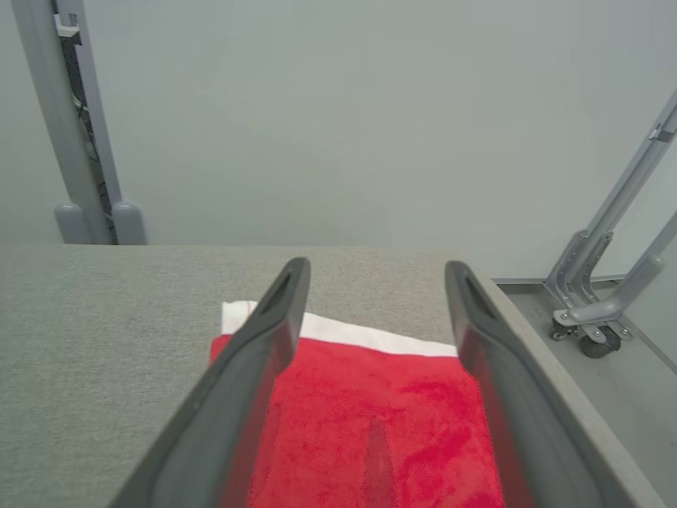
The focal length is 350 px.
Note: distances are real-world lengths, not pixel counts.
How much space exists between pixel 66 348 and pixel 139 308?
49 millimetres

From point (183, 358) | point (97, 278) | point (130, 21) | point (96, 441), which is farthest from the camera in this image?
point (130, 21)

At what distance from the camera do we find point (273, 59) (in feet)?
1.61

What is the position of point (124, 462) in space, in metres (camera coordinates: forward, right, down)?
(0.185, -0.108, 0.105)

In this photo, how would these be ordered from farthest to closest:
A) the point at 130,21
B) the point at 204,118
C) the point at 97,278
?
1. the point at 204,118
2. the point at 130,21
3. the point at 97,278

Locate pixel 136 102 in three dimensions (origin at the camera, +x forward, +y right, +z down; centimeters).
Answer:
(50.2, -27.6, -20.8)

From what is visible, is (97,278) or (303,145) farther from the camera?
(303,145)

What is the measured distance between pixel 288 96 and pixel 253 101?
50 mm

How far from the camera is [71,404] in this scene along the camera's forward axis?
0.21 meters

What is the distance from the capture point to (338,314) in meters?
0.29

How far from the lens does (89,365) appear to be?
230 millimetres

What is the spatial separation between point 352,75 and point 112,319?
442 mm

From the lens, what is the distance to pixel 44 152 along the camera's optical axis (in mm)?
509

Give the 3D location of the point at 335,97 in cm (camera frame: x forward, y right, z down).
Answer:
(53.3, -0.4, -24.0)

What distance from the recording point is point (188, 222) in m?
0.62

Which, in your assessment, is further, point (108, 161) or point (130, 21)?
point (108, 161)

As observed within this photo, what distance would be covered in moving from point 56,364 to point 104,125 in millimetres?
407

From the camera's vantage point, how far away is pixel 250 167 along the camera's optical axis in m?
0.58

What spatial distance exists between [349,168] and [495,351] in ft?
1.82

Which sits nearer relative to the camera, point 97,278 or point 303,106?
point 97,278

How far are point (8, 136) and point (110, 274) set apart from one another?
0.35 metres

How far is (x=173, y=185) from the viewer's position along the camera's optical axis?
22.82 inches

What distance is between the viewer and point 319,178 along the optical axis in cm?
60.4
